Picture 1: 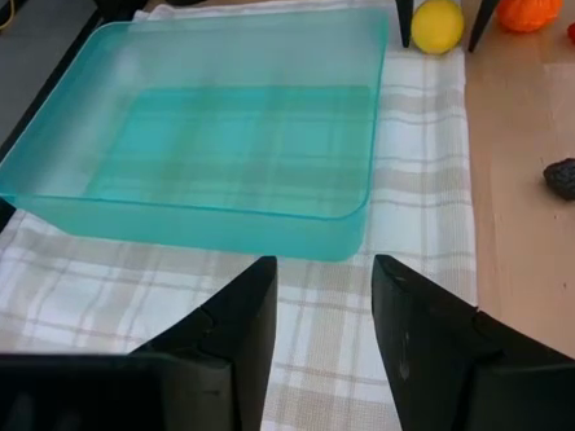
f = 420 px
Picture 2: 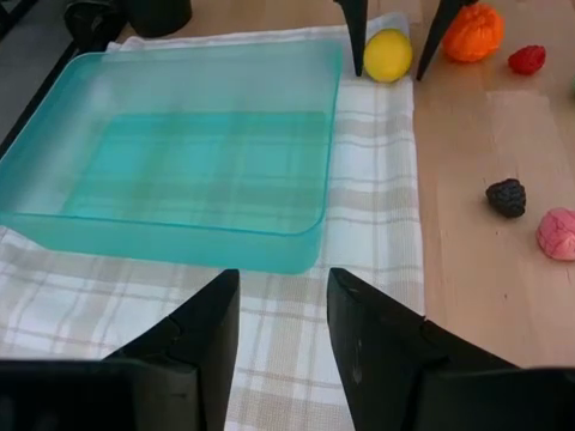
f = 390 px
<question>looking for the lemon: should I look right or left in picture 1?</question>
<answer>right</answer>
